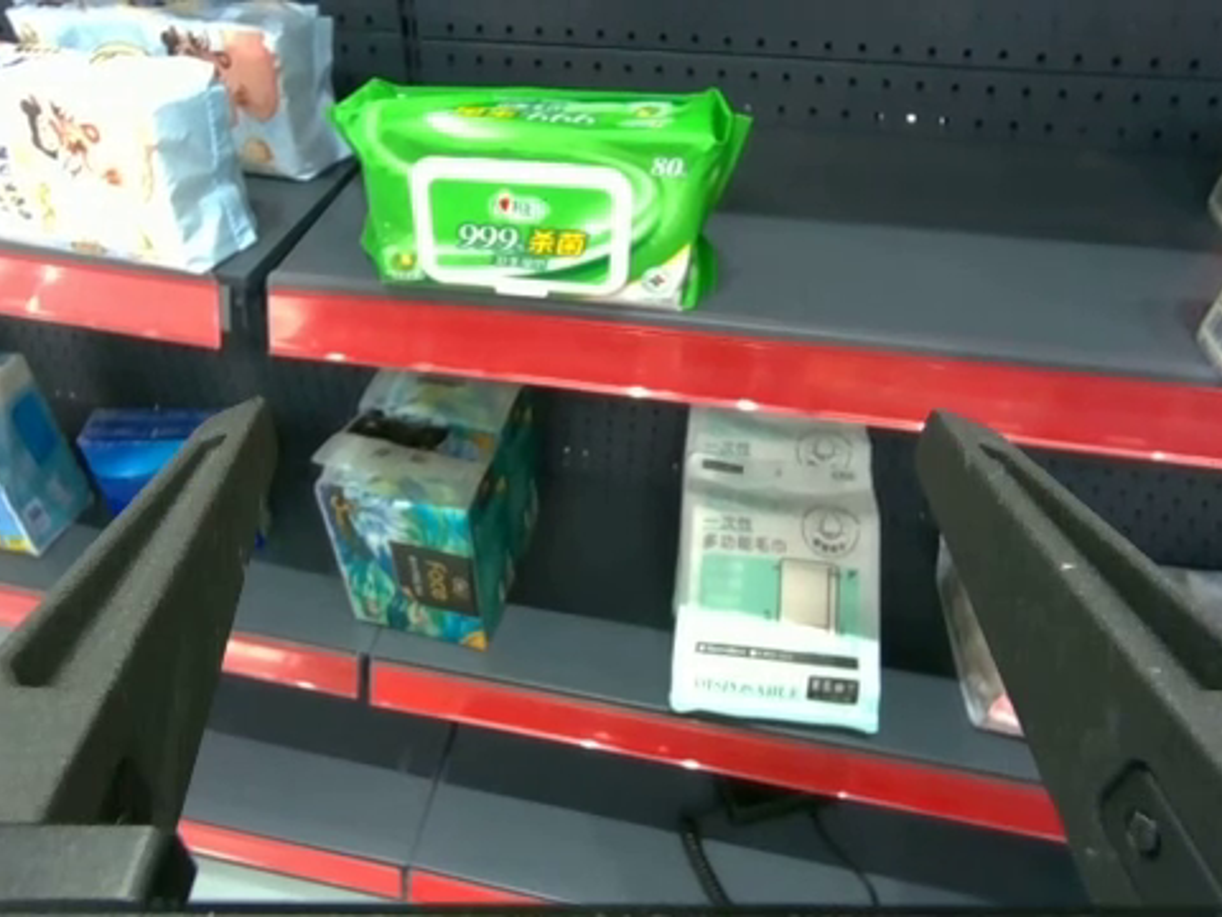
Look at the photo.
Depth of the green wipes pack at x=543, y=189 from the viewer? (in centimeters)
41.7
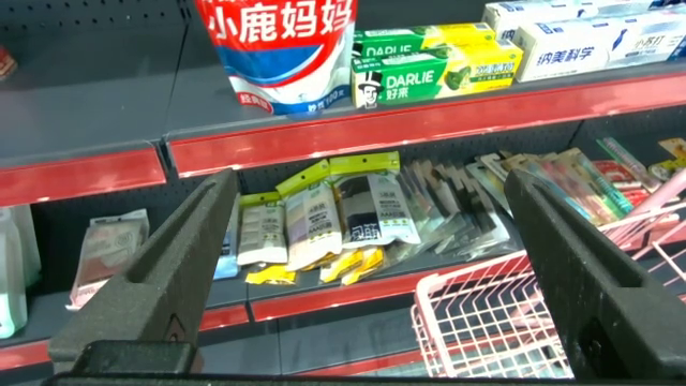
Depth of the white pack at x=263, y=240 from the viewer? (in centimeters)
67.8
